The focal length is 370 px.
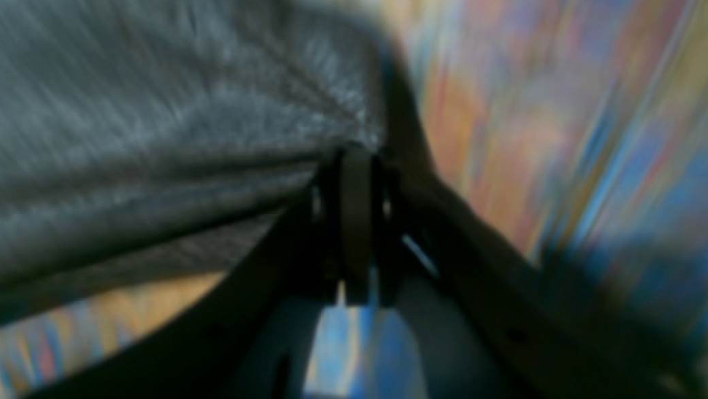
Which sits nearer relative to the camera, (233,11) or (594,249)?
(594,249)

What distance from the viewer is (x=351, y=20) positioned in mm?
149

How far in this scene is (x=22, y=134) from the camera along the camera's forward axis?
162mm

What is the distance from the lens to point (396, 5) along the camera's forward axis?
0.504 feet

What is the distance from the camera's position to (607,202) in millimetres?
122

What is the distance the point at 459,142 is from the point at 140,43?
14.1 cm

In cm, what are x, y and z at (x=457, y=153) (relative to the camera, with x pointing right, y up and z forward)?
(3.8, 1.7, 13.6)

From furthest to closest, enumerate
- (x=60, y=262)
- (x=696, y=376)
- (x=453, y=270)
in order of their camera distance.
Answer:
(x=60, y=262), (x=696, y=376), (x=453, y=270)

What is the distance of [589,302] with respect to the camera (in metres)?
0.12

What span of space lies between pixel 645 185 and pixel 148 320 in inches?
6.95

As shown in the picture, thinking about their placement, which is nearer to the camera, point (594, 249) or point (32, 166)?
point (594, 249)

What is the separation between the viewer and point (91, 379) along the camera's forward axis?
4.9cm

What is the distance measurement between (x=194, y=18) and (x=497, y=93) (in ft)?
0.42

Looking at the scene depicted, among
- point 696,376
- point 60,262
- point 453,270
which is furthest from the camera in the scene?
point 60,262

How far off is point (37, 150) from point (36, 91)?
0.094 ft

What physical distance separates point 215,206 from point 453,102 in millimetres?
96

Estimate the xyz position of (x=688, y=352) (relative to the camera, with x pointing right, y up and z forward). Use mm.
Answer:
(101, -46, 108)

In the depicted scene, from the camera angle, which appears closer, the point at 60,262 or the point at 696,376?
the point at 696,376

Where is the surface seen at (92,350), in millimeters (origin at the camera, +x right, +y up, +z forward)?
(-93, -54, 135)

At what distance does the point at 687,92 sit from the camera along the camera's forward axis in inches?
4.92

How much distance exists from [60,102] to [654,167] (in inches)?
9.19

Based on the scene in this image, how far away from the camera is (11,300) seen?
143 millimetres

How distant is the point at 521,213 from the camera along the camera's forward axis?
127 mm
